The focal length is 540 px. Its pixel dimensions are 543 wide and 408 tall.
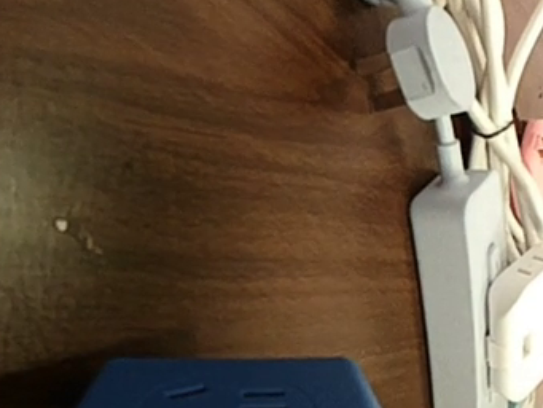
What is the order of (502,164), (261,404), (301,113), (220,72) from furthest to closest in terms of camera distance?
(502,164)
(301,113)
(220,72)
(261,404)

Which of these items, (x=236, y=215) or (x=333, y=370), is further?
(x=236, y=215)

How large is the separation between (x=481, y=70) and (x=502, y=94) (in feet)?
0.048

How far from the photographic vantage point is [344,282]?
18.4 centimetres

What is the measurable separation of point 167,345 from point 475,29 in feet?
0.630

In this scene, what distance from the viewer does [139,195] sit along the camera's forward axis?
0.397 feet

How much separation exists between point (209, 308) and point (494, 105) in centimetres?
17.0

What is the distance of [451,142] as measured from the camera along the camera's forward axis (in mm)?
208

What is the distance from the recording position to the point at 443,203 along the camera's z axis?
0.675 feet

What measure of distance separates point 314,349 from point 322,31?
0.345 feet

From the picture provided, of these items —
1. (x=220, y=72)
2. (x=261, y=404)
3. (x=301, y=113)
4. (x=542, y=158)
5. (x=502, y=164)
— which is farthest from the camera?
(x=542, y=158)

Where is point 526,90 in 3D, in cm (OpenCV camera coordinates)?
(18.3, -8.3, 35.1)

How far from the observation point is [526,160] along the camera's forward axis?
1.032 feet

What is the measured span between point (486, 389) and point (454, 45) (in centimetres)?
16.0

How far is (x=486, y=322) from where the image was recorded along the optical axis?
8.64 inches

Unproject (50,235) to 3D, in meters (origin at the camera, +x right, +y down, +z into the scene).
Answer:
(-0.046, 0.006, 0.105)

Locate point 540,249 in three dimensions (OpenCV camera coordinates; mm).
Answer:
(125, 19, 228)

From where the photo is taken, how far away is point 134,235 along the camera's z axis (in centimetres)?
12.0

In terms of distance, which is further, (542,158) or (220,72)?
(542,158)

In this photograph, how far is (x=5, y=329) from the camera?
0.097m

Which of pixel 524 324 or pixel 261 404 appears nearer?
pixel 261 404

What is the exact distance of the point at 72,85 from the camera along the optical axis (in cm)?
10.7

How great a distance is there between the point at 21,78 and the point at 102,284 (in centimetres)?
4.8
